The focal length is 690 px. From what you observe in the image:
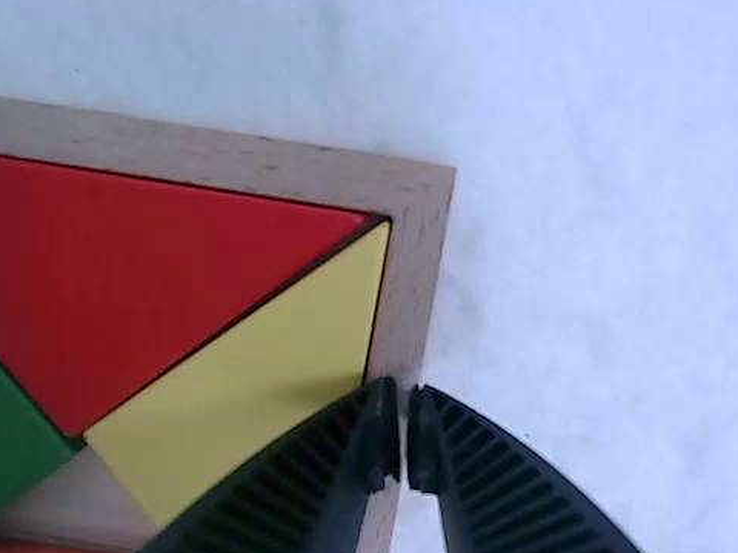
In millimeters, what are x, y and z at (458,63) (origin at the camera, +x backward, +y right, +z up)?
(-125, 16, 38)

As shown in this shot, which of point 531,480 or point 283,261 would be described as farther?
point 283,261

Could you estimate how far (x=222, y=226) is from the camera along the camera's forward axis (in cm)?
12.2

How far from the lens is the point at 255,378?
0.416 ft

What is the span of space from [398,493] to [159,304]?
0.056 m

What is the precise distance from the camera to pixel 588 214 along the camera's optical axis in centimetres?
12.7

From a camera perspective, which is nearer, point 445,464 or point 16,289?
point 445,464

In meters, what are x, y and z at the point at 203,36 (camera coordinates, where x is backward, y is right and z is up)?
(-0.128, -0.029, 0.042)

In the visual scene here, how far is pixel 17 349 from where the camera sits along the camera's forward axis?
12.9cm

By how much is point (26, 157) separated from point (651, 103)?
109 millimetres

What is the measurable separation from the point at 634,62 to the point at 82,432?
120mm

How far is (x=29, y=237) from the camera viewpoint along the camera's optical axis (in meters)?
0.126

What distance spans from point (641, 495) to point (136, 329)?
10.2 centimetres

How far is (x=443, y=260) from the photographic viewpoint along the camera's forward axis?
130 millimetres

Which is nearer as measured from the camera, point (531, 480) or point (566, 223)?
point (531, 480)

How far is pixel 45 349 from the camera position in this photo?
0.128 m

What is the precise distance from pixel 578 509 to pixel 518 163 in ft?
0.208

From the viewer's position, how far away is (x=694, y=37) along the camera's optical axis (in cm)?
12.1

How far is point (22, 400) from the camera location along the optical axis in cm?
13.0

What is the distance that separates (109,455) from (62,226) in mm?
42

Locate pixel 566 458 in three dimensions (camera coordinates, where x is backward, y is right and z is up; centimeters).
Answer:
(-13.4, 3.9, -3.6)
